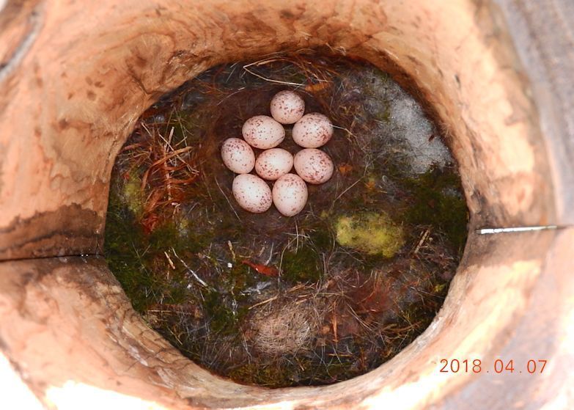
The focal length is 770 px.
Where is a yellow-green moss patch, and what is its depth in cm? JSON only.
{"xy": [370, 233], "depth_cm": 29.9}
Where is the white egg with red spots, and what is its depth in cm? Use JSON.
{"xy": [289, 194], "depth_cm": 29.5}
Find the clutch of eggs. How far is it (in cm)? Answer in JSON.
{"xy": [278, 157], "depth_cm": 29.9}
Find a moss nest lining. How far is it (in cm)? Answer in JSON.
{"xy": [281, 260], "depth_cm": 30.4}
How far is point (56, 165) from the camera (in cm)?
25.9
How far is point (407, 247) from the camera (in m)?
0.296
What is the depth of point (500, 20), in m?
0.220
